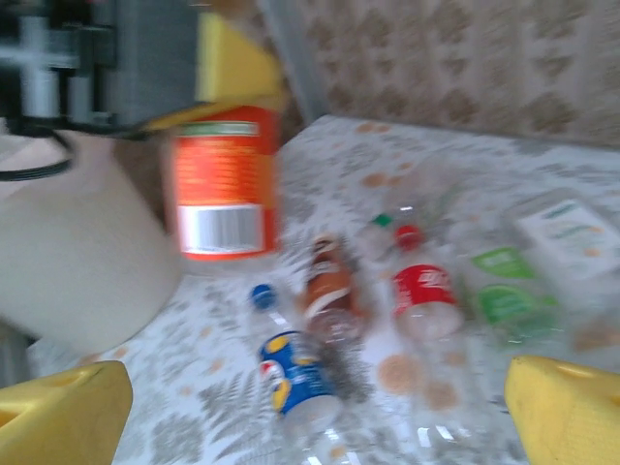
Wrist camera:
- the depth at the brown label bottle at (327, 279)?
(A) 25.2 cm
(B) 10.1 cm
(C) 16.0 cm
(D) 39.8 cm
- D
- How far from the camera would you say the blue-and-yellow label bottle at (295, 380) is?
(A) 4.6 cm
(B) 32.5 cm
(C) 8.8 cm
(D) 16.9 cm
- B
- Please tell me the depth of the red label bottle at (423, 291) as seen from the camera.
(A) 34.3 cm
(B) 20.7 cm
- A
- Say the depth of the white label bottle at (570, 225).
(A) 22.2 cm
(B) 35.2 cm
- B
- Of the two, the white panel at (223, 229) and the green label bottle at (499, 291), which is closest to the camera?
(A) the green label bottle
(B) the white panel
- B
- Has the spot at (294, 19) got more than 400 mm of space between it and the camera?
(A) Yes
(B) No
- A
